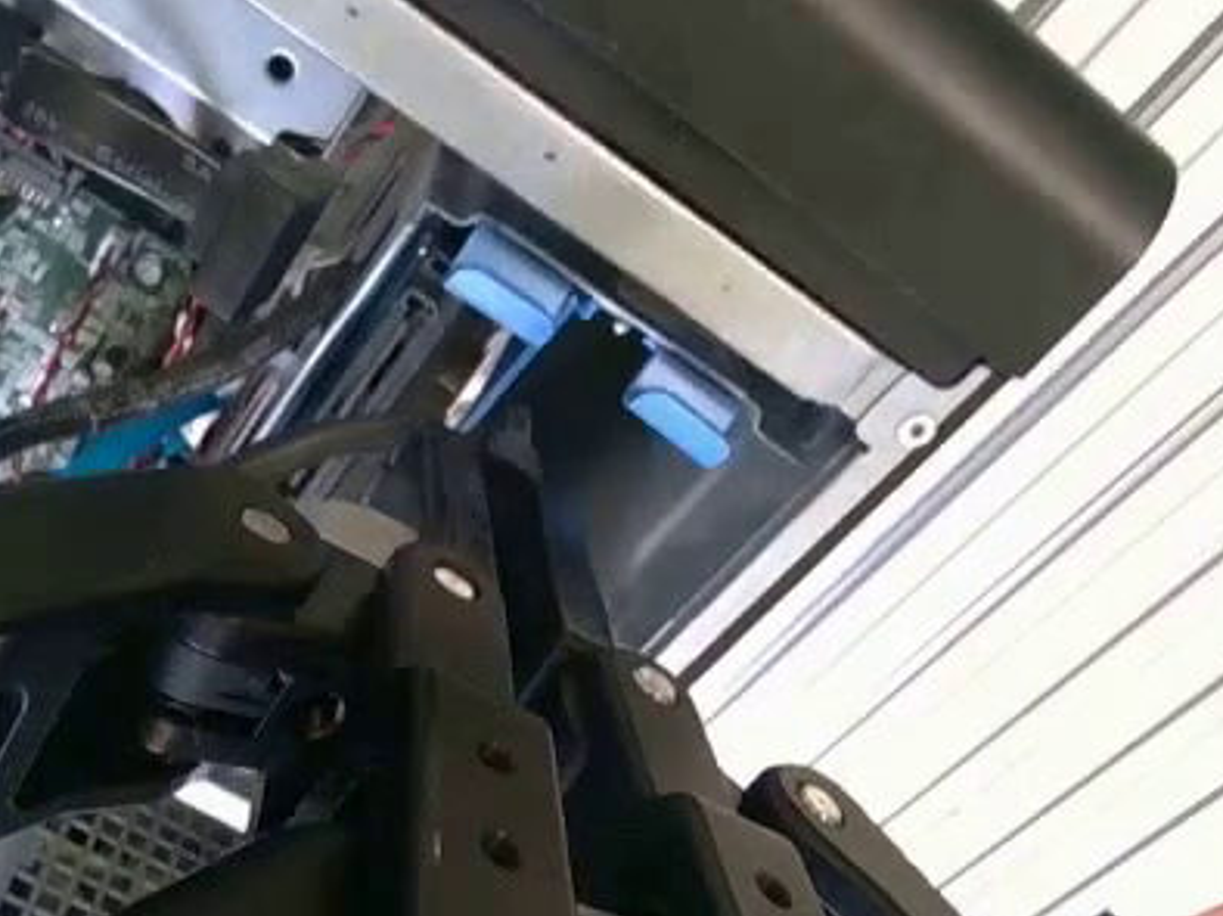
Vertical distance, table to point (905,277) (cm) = 15.9
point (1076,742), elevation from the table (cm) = 0.0
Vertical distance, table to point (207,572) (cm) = 22.3
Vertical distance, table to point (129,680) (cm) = 22.5
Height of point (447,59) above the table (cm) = 15.6
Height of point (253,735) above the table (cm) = 22.4
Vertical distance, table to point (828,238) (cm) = 15.8
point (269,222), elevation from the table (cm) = 19.7
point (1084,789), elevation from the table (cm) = 0.0
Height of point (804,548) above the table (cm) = 15.6
